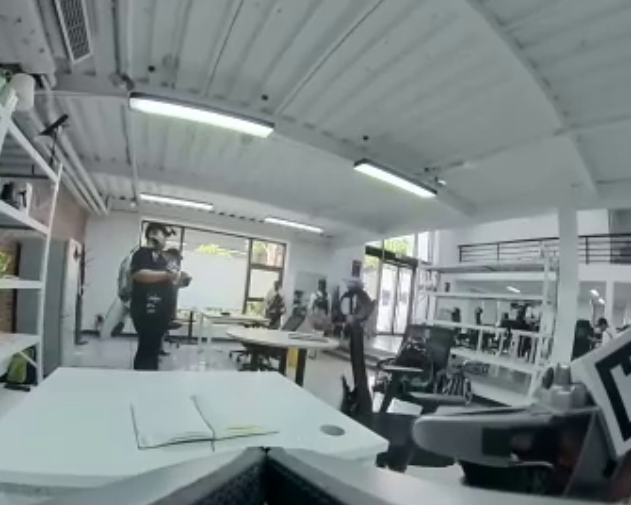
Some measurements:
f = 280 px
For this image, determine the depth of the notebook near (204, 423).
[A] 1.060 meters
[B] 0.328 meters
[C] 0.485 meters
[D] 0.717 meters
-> C
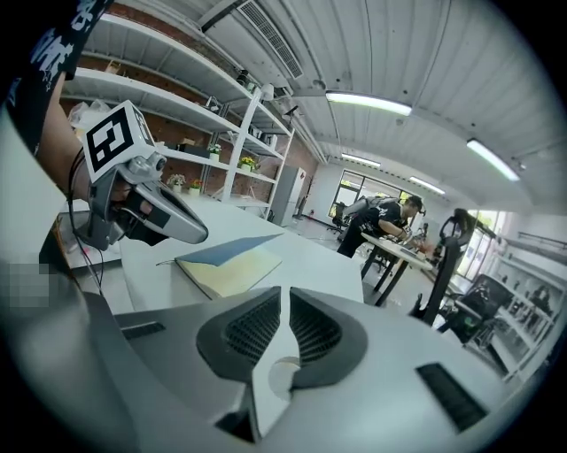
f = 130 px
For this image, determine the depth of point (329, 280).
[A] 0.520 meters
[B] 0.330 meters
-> B
